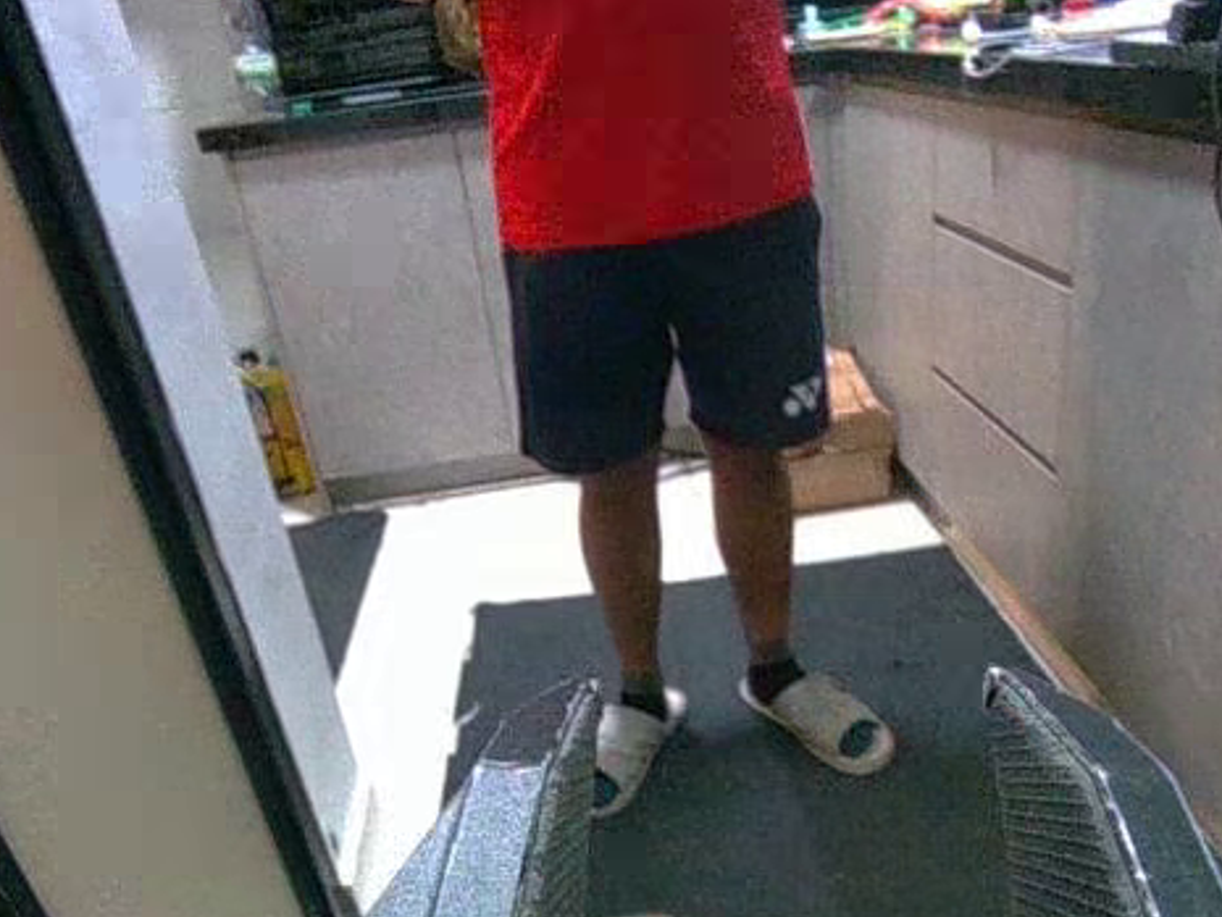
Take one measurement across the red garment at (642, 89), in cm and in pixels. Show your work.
Actual span ~ 29.9 cm
Endpoints: (493, 105), (788, 74)
Span in the image = sqrt((788 - 493)**2 + (105 - 74)**2) = 297 px
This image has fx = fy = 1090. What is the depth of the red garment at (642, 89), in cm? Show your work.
Distance = focal length * actual span / span in the image = 1090 * 29.9 / 297 = 109.7 cm
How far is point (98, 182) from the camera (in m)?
0.887
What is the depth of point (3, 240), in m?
0.779
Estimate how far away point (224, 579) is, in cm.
99.8
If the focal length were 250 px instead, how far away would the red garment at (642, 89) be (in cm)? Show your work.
Distance = focal length * actual span / span in the image = 250 * 29.9 / 297 = 25.2 cm
